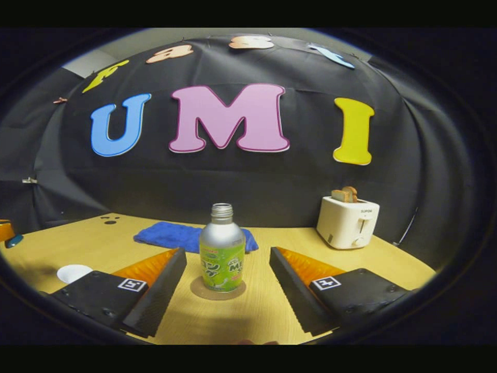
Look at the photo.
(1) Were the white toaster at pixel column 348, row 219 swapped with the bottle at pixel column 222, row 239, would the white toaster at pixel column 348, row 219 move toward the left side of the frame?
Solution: Yes.
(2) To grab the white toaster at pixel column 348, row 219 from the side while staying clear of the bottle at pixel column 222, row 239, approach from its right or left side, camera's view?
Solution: Right.
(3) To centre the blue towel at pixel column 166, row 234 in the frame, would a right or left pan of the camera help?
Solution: Left.
